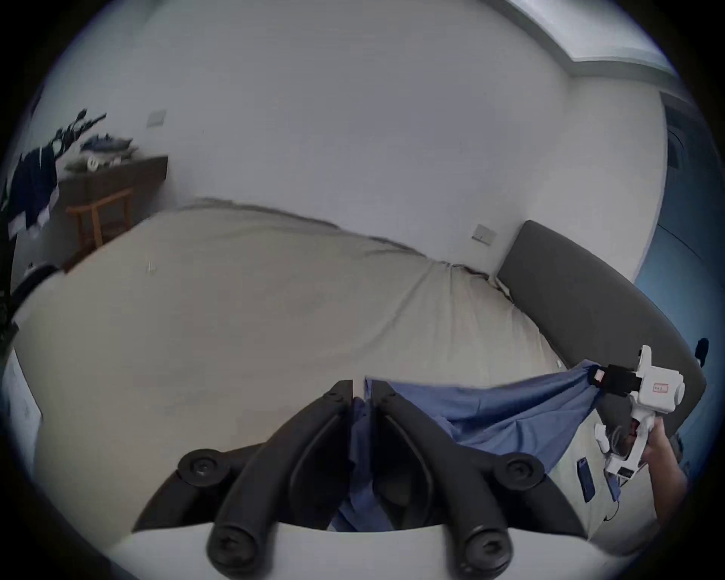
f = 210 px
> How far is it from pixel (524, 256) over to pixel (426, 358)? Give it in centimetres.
approx. 111.7 cm
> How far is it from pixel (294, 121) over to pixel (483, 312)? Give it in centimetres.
approx. 125.1 cm
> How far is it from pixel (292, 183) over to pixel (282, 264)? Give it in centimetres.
approx. 59.2 cm
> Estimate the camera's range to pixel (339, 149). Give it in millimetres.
approx. 902 mm
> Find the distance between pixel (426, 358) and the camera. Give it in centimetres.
approx. 49.0 cm
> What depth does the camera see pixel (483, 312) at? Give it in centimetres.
approx. 82.3 cm
